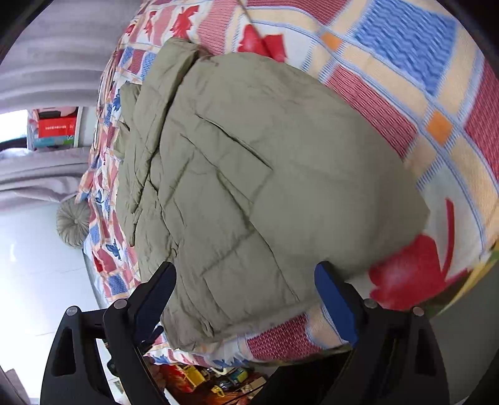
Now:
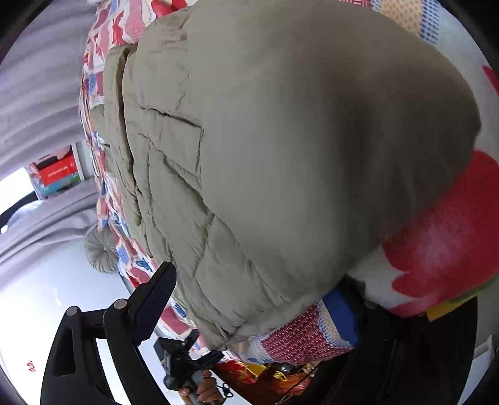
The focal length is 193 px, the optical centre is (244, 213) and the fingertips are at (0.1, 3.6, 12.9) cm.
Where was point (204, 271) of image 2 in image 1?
[221, 273]
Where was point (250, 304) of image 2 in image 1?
[265, 303]
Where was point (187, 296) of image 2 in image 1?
[185, 292]
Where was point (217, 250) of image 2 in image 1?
[247, 259]
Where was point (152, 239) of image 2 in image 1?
[154, 231]
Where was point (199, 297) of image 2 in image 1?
[202, 295]
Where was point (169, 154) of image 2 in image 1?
[227, 173]
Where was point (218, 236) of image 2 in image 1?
[253, 248]
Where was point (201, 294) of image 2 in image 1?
[206, 293]
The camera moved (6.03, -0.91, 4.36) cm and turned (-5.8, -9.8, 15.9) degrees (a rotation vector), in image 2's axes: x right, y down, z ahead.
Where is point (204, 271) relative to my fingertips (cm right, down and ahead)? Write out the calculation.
In image 1: (221, 273)
Lens distortion: small
Corrected for the turn = (221, 273) rotated by (5.8, 9.8, -15.9) degrees = (268, 252)
Disparity in x = 268 − 204 = 64 px
Pixels from centre = 268 − 244 = 24 px
Depth = (focal length × move right − pixels from centre × move ahead) ÷ disparity = (193 × 6.03 − 24 × 4.36) ÷ 64 = (1163.79 − 104.64) ÷ 64 = 1059.15 ÷ 64 = 16.5 cm
Right of the camera ≈ -3.7 cm
Down from the camera ≈ 5.2 cm
Offset = (right, down, depth) − fingertips = (-3.7, 5.2, 16.5) − (0.1, 3.6, 12.9) = (-3.8, 1.6, 3.6) cm
Is that point where the fingertips would close? no
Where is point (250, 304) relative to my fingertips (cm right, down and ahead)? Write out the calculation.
In image 1: (265, 303)
Lens distortion: small
Corrected for the turn = (265, 303) rotated by (5.8, 9.8, -15.9) degrees = (319, 270)
Disparity in x = 319 − 250 = 69 px
Pixels from centre = 319 − 244 = 75 px
Depth = (focal length × move right − pixels from centre × move ahead) ÷ disparity = (193 × 6.03 − 75 × 4.36) ÷ 69 = (1163.79 − 327) ÷ 69 = 836.79 ÷ 69 = 12.1 cm
Right of the camera ≈ 0.4 cm
Down from the camera ≈ 6.2 cm
Offset = (right, down, depth) − fingertips = (0.4, 6.2, 12.1) − (0.1, 3.6, 12.9) = (0.3, 2.6, -0.8) cm
Is that point where the fingertips would close? no
